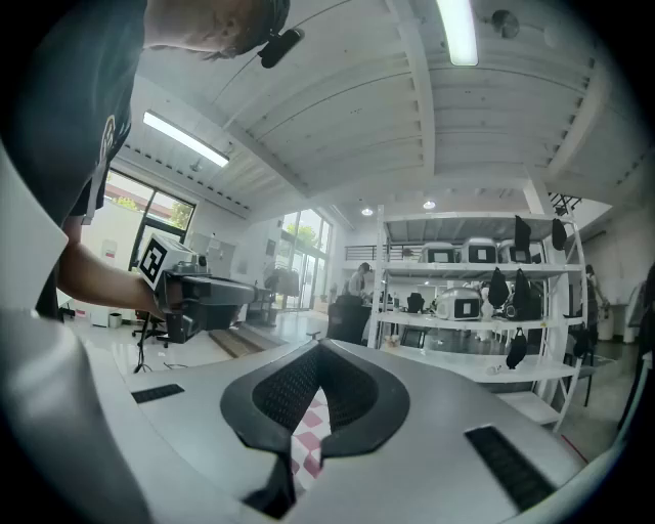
Input: If I'm looking through this camera, how far away is pixel (335,119)?
Output: Approximately 1.32m
Input: Estimate depth: pixel (219,225).
Output: Approximately 3.08m
Input: Given pixel (347,161) and pixel (331,138), return the one closer to the camera.
Output: Pixel (331,138)
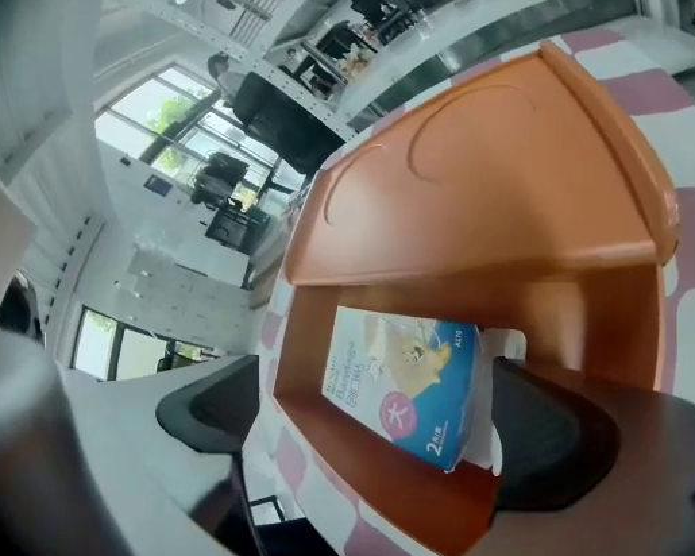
Input: If I'm looking through this camera, how far away is the small package near (401,385)?
Output: Approximately 0.13m
Input: Estimate depth: pixel (270,131).
Output: Approximately 1.14m
Input: Given pixel (335,292) and pixel (532,231), return the one closer to the camera.
Output: Pixel (532,231)
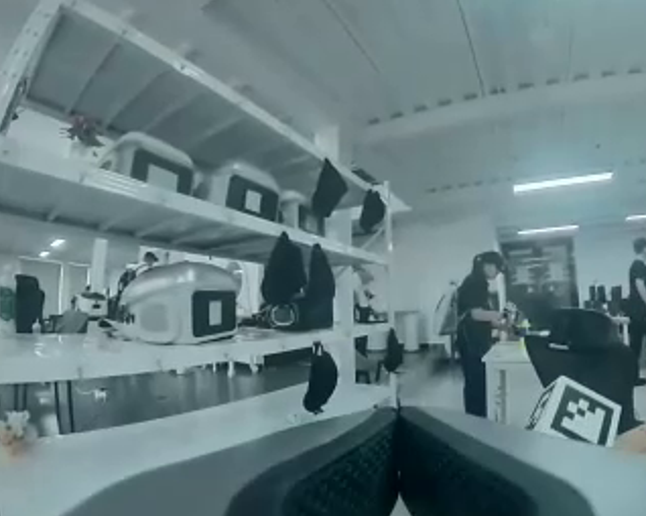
Input: If I'm looking through this camera, how far away is pixel (407,374)?
Output: Approximately 4.26m
Input: Estimate depth: pixel (133,384).
Output: Approximately 3.32m
Input: Given pixel (342,49) and pixel (476,98), return the one closer to the camera.
Output: Pixel (342,49)
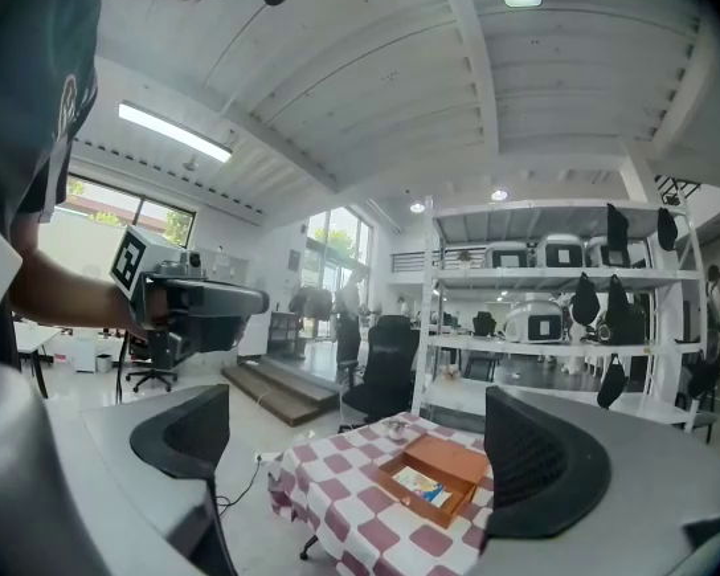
Input: If I'm looking through this camera, how far away is pixel (449,396)?
Output: Approximately 1.14m
Input: Estimate depth: pixel (351,159).
Output: Approximately 2.17m
Input: Given pixel (409,144) and pixel (237,166), return the one closer to the camera.
Output: Pixel (409,144)
